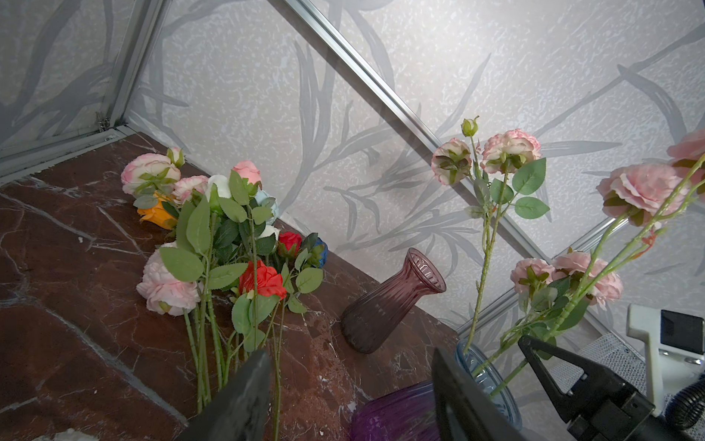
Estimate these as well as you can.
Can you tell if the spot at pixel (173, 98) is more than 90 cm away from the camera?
no

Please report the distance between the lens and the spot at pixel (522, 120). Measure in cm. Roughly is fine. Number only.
63

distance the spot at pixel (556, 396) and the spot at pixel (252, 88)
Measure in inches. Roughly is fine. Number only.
27

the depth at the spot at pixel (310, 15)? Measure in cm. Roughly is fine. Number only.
48

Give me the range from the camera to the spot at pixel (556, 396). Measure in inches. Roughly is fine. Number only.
11

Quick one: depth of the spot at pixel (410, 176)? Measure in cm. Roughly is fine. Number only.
68

